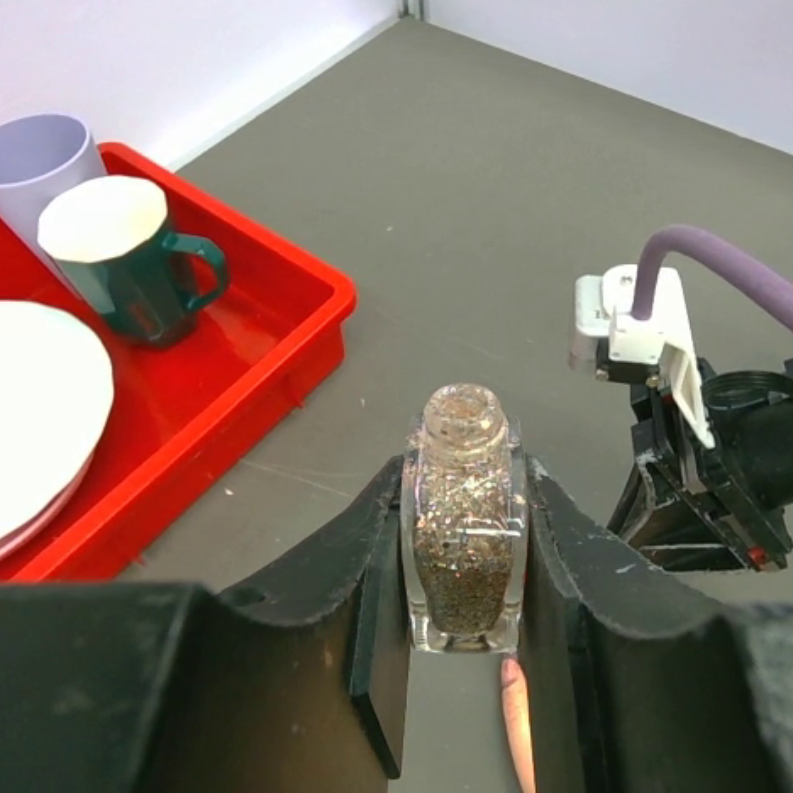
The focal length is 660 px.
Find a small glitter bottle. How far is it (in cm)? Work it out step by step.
Location: (463, 483)
Edges: (464, 385), (464, 649)
Span in the image = 649 - 385 = 264 px
Actual span ≈ 4.5 cm
Depth = focal length · actual span / span in the image = 660 · 4.5 / 264 = 11.2 cm
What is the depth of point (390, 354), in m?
0.522
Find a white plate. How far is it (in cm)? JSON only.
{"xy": [11, 377], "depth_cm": 47.2}
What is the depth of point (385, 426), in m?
0.485
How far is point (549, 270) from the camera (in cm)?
57.3
